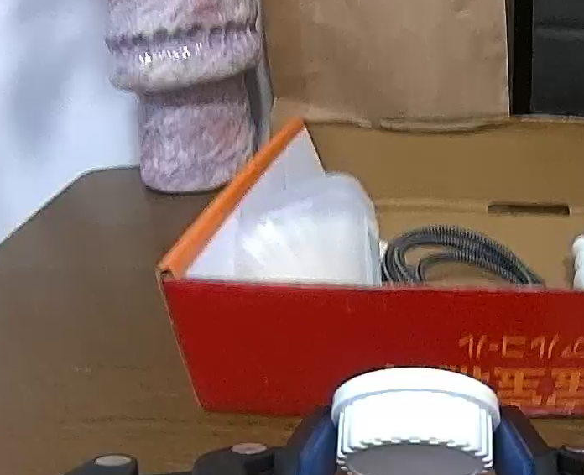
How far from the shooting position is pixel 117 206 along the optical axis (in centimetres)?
53.1

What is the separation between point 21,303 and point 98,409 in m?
0.146

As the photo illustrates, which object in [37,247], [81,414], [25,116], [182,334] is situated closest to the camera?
[182,334]

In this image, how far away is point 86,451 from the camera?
0.856 feet

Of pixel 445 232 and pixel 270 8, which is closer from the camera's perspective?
pixel 445 232

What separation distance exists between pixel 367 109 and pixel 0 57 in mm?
429

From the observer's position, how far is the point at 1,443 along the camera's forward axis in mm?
270

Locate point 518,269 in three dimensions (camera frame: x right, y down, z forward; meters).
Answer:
(0.121, 0.017, 0.319)

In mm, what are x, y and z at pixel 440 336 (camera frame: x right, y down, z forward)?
(54, 36, 223)

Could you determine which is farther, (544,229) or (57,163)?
(57,163)

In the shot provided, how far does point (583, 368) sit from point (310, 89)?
1.223 feet

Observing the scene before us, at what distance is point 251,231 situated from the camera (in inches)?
11.46

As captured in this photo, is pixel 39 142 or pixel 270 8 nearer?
pixel 270 8

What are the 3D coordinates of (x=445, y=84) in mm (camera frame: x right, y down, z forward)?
(120, -124, 480)

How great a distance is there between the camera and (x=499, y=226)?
0.405m

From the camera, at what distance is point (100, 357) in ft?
1.071

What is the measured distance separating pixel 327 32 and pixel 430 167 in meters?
0.156

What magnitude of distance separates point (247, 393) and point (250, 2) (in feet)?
1.150

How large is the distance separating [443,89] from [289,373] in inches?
12.37

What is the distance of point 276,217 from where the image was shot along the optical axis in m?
0.287

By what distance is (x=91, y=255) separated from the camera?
444mm

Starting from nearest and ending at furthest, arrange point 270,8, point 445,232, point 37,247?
point 445,232
point 37,247
point 270,8

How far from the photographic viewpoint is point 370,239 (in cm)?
28.0
